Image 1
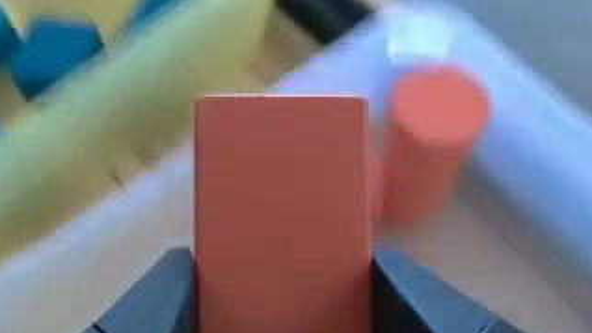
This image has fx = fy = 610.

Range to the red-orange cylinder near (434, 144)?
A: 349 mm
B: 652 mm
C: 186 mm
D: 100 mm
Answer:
C
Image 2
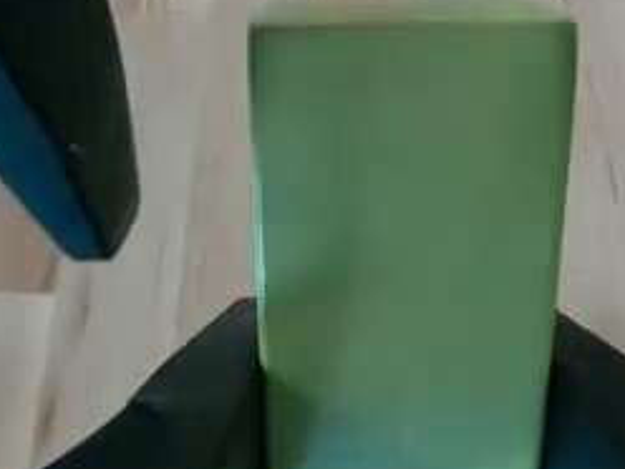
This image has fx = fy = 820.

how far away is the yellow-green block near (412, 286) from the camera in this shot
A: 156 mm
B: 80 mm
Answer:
B
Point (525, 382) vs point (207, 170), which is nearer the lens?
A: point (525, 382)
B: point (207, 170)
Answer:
A
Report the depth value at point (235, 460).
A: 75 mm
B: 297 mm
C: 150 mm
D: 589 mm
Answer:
A
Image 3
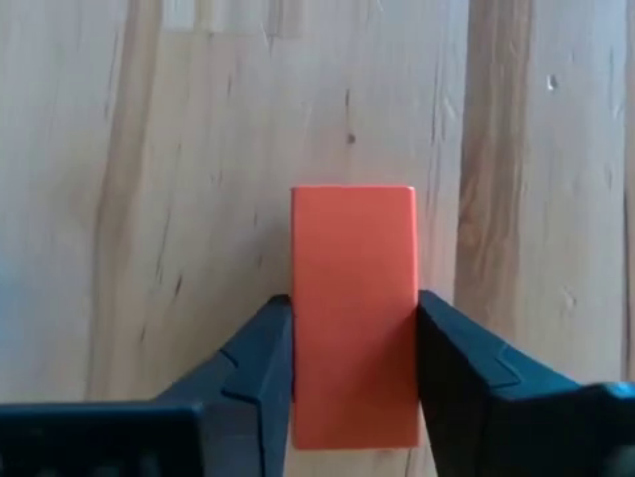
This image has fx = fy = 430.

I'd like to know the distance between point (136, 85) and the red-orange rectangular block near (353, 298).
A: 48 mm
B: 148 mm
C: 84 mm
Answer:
C
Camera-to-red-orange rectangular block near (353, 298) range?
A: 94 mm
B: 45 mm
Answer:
A
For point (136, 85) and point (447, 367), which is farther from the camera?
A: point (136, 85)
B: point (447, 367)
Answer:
A
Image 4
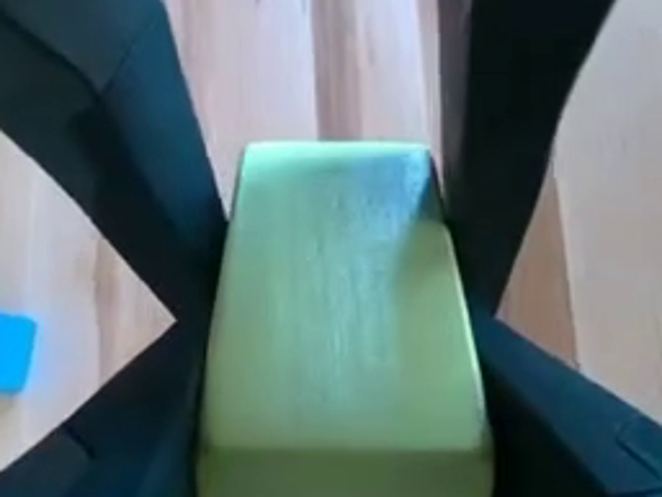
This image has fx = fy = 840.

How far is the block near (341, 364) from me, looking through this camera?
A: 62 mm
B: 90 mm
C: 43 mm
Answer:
B
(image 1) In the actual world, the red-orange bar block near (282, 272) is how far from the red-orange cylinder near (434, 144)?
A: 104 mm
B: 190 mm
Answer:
A
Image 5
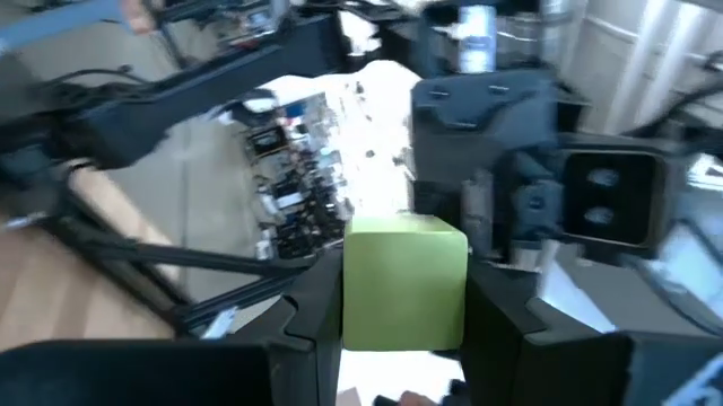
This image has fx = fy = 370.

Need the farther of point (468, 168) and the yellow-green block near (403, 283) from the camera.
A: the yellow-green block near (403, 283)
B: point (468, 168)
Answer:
B
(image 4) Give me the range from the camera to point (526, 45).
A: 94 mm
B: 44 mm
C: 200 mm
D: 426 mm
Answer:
A
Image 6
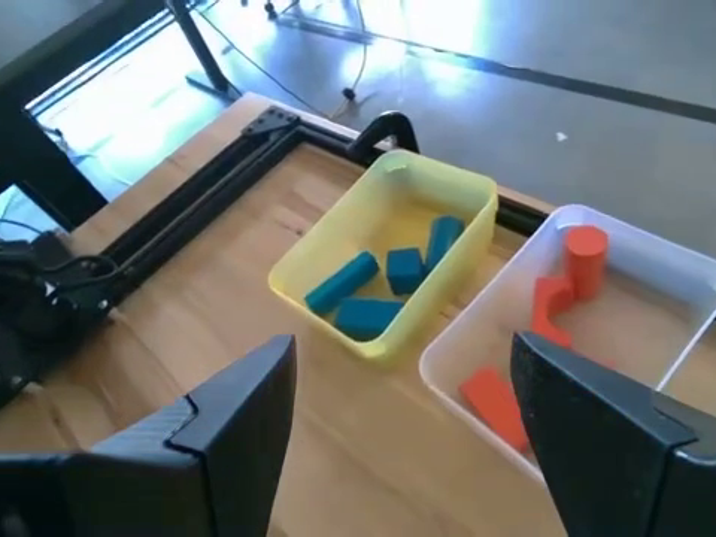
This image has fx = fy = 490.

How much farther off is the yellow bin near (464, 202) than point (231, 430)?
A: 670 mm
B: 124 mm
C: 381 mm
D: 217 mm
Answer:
C
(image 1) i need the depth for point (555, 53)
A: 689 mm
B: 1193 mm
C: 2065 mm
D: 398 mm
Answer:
B
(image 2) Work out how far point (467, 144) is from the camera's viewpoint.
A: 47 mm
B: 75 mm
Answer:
B
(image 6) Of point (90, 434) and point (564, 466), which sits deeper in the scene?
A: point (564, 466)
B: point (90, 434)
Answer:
B
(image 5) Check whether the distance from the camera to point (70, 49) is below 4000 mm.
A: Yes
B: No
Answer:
A
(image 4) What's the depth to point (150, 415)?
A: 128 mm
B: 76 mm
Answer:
B
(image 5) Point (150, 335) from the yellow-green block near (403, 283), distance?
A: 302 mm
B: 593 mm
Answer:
B
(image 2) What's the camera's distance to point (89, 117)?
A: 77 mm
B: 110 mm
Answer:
A
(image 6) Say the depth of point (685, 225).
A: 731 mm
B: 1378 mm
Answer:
B
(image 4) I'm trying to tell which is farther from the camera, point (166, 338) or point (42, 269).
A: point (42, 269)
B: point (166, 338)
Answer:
A
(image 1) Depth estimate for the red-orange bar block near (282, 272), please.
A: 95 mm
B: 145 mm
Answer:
A
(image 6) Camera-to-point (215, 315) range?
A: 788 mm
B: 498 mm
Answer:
B
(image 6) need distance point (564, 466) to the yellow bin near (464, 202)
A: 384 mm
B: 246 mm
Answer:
A
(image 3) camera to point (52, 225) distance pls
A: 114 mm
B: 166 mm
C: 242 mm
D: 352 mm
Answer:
A
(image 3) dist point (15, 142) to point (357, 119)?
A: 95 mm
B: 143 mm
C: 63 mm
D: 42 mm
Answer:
A
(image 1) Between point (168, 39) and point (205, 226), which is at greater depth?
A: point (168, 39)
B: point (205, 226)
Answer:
A
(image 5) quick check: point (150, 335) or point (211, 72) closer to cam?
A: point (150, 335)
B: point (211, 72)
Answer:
B
